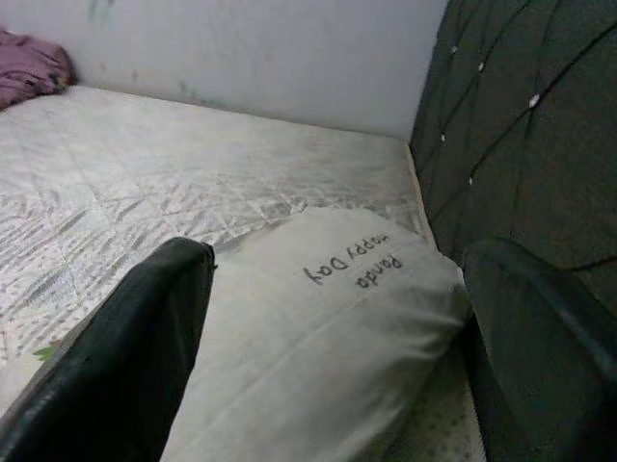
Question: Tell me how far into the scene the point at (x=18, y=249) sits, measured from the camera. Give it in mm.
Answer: 657 mm

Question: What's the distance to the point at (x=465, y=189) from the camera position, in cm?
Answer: 68.8 cm

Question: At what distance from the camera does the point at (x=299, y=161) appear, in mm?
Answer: 1089 mm

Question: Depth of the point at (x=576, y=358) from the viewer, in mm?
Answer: 64 mm

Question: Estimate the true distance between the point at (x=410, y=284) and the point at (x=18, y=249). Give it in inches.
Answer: 25.0 in

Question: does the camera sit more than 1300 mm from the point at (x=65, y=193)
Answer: No

